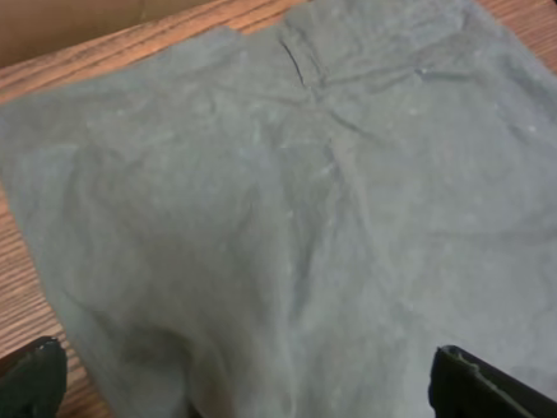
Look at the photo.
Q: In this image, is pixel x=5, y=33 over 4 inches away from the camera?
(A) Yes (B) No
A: A
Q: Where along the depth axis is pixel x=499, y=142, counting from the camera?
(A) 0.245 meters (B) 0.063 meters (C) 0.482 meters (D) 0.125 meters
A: A
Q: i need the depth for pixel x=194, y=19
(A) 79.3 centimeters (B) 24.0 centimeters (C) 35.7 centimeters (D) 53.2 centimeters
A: B
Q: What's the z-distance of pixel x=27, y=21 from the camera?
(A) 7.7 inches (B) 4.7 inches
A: A
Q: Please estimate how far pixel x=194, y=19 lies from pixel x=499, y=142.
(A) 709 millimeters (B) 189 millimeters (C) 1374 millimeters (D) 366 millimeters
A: B
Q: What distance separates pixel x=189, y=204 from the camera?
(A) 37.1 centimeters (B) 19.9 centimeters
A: B
